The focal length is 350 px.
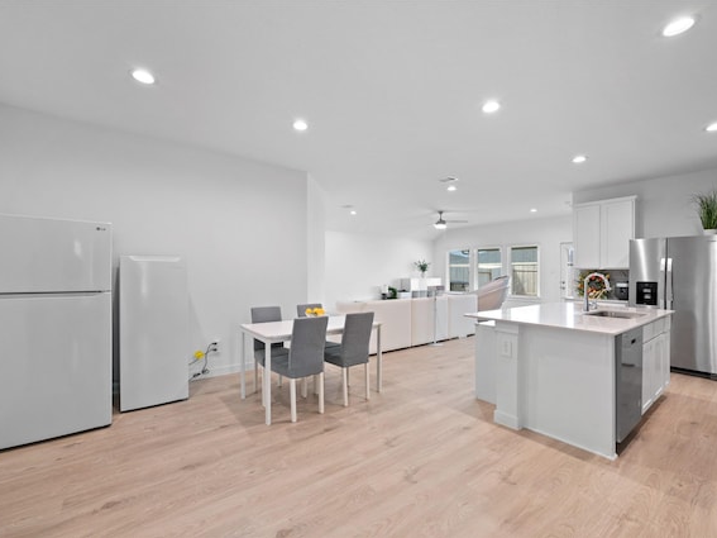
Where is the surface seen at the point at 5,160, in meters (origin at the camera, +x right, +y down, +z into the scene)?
(-3.13, -0.97, 3.18)

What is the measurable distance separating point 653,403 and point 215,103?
15.6 feet

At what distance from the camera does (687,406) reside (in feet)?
10.7

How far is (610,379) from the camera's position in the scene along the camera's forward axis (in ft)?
7.68

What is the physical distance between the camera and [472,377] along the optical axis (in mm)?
4204

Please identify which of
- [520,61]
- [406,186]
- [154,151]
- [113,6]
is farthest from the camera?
[406,186]

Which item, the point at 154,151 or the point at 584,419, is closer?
the point at 584,419

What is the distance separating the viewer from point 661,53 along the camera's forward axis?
7.29ft

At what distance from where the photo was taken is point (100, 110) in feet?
10.5

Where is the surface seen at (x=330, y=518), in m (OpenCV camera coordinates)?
(-0.14, 1.30, 1.83)

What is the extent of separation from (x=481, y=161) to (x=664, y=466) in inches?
137

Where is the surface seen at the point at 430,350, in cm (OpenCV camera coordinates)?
(119, 133, 569)

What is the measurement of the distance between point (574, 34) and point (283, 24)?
1.74 m

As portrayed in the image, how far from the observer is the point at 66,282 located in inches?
111

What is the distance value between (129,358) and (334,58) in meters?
3.12

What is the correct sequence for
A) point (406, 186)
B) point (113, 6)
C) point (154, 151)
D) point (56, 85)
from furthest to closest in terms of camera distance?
point (406, 186) → point (154, 151) → point (56, 85) → point (113, 6)

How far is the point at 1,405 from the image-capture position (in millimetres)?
2569

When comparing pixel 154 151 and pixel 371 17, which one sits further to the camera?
pixel 154 151

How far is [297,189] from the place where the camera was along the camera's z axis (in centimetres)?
493

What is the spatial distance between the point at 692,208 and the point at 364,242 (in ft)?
23.8

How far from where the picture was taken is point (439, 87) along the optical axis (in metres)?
2.70

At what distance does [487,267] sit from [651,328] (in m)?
7.33

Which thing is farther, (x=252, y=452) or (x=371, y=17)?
(x=252, y=452)
